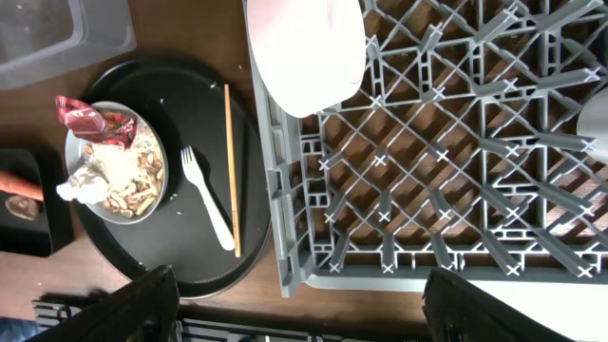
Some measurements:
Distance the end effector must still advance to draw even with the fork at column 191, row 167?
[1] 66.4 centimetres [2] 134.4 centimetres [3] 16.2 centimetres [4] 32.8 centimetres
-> [4]
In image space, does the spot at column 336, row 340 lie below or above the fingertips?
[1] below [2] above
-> [1]
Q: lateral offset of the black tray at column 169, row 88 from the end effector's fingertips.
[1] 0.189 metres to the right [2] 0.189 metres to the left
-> [2]
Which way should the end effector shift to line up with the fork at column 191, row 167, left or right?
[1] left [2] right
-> [1]
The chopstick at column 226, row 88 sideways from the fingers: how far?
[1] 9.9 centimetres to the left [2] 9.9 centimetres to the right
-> [1]
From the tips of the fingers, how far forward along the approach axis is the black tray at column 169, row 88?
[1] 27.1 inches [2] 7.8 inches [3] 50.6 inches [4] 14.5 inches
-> [4]
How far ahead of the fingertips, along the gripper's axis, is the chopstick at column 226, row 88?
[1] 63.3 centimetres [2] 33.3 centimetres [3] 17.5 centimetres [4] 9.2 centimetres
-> [2]
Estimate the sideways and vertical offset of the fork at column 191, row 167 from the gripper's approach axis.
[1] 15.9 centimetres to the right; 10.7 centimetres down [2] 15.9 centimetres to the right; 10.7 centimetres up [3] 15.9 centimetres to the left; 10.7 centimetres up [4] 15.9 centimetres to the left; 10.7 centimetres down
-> [4]
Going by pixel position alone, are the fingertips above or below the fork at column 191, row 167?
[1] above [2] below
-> [2]
